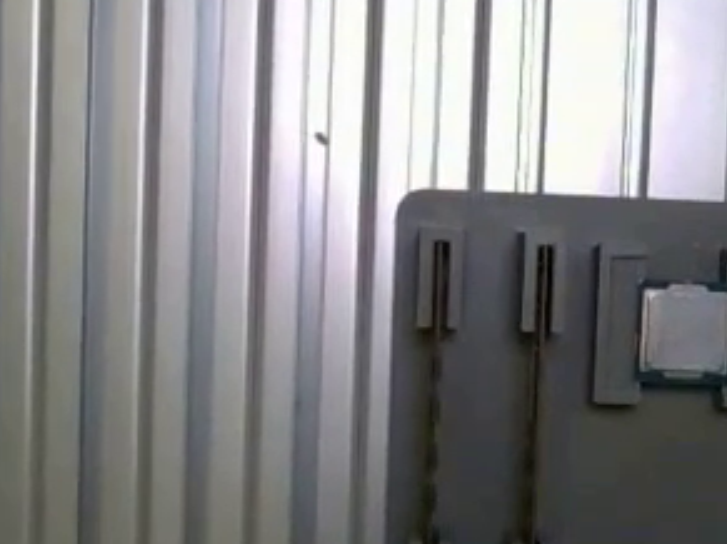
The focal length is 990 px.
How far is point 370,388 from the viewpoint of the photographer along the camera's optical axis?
36.6 cm

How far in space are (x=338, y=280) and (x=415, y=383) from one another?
0.047 meters

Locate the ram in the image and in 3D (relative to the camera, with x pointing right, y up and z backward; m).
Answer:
(528, 447), at (0.060, -0.065, -0.355)

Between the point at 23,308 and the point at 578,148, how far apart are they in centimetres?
21.2

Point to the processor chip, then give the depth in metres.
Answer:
[680, 335], 0.342 metres

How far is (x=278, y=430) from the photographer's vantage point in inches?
14.52

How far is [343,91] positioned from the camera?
1.209 feet

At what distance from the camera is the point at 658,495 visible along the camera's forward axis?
0.353m

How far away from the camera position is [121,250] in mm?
373

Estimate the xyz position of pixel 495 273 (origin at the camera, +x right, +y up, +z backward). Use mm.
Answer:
(48, -1, -356)

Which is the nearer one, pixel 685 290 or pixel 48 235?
pixel 685 290

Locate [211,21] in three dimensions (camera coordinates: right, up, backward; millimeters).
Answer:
(-55, 91, -372)

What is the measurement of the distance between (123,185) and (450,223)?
0.395ft

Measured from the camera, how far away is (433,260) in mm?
352

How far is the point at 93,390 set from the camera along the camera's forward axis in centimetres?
37.5

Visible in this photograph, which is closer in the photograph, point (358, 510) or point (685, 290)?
point (685, 290)

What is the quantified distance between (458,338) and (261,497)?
9.5cm

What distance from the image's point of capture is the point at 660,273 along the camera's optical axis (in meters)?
0.349
